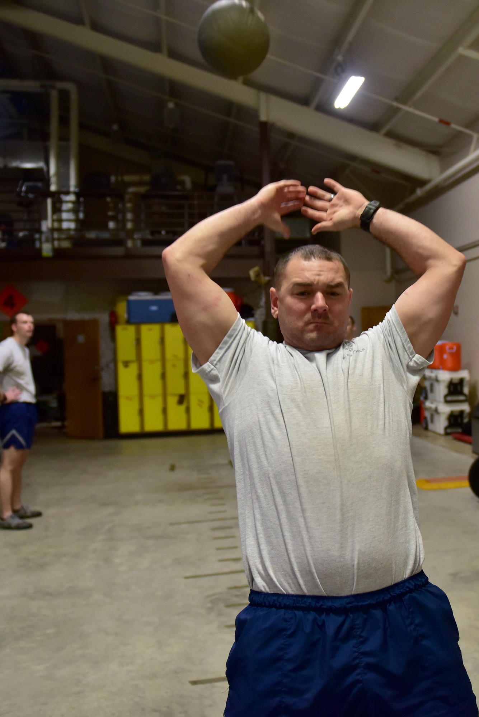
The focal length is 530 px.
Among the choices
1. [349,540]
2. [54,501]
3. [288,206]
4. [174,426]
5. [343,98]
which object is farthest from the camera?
[174,426]

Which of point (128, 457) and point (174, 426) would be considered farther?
point (174, 426)

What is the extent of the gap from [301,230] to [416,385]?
9.70 meters

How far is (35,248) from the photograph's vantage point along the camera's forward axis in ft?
26.8

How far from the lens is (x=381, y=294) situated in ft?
32.7

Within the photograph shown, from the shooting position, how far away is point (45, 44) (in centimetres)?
870

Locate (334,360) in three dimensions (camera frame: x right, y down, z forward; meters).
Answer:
(0.21, 0.00, 1.18)

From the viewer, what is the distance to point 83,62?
888 cm

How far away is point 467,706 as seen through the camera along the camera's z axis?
3.35 feet

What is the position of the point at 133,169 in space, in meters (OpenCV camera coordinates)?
(-2.35, -4.20, 11.86)

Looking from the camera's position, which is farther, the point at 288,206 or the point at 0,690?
the point at 0,690

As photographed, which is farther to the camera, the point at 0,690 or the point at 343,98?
the point at 343,98

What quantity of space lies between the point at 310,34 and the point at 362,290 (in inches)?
186

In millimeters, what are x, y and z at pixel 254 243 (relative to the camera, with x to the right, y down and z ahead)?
(292, -2225, 10352)

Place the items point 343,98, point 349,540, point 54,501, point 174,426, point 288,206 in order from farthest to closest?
point 174,426 → point 343,98 → point 54,501 → point 288,206 → point 349,540

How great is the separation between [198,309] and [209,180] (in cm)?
1143

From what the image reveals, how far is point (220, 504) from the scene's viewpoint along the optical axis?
464 cm

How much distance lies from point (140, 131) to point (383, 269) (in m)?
5.70

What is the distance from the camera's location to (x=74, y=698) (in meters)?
2.09

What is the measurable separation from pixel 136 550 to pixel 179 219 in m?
6.17

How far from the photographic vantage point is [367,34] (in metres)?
5.77

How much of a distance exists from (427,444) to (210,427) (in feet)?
11.4

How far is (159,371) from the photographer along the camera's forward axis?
8703 mm
